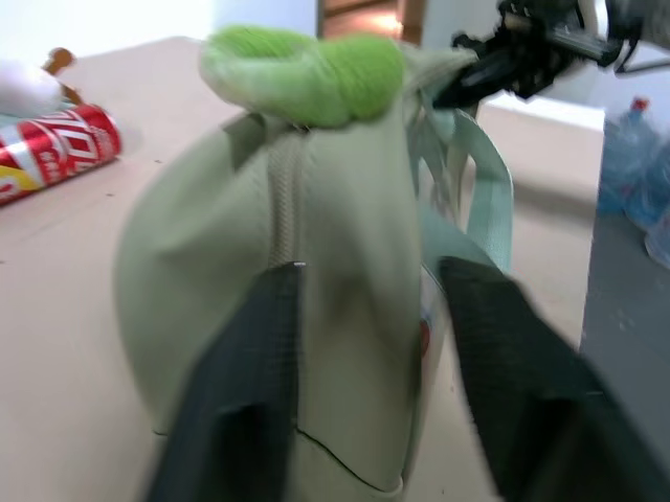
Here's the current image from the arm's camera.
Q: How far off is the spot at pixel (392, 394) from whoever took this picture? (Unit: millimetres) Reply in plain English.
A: The depth of the spot at pixel (392, 394) is 109 millimetres.
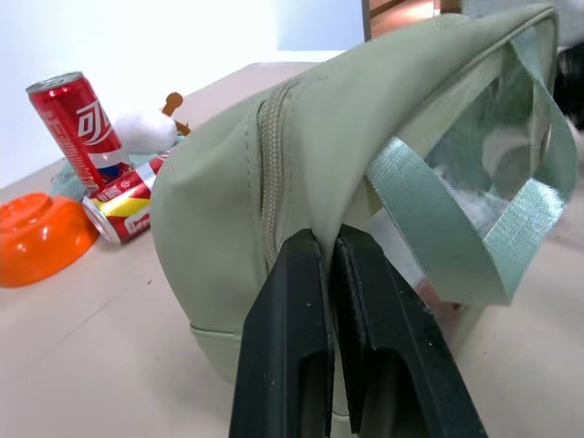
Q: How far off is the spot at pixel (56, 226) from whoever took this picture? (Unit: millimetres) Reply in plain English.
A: The depth of the spot at pixel (56, 226) is 330 millimetres.
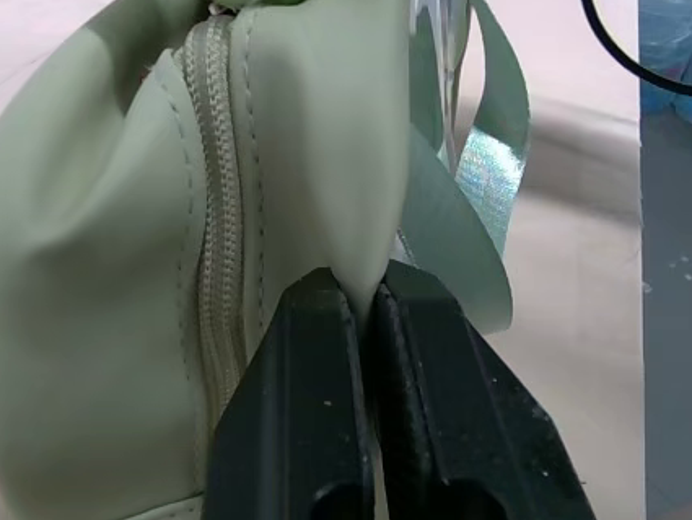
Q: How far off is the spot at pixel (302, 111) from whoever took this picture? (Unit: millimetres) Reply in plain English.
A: The depth of the spot at pixel (302, 111) is 94 millimetres.
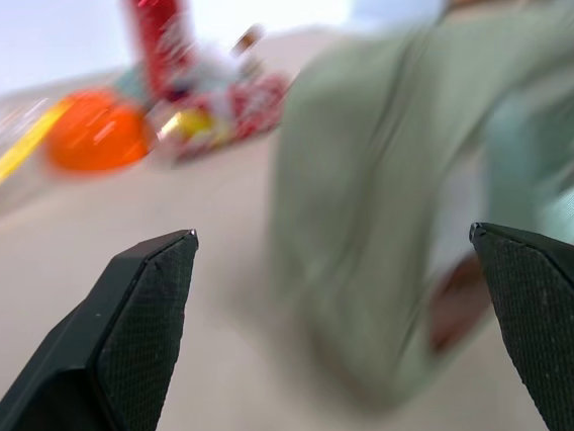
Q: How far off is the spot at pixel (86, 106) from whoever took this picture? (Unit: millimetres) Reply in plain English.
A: The depth of the spot at pixel (86, 106) is 373 millimetres.
